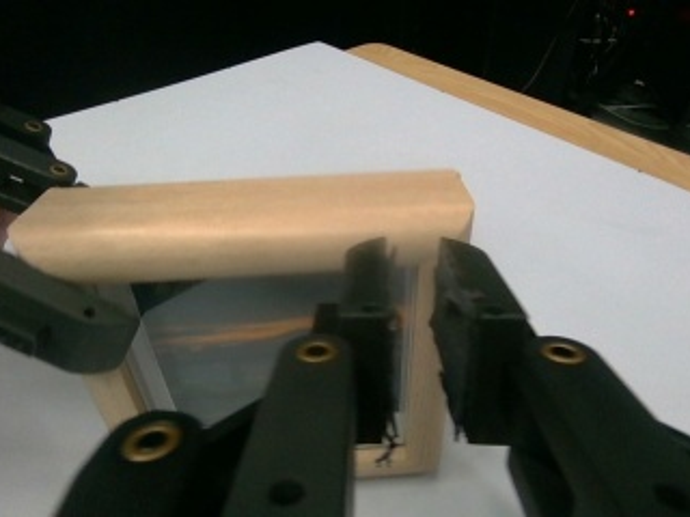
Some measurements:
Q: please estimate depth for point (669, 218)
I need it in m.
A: 0.308m
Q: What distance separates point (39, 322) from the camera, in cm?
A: 11.8cm
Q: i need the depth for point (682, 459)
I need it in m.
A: 0.049m
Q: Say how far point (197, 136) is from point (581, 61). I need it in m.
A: 1.594m
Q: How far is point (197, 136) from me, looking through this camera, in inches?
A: 16.0in
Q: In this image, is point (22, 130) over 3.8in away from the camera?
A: Yes
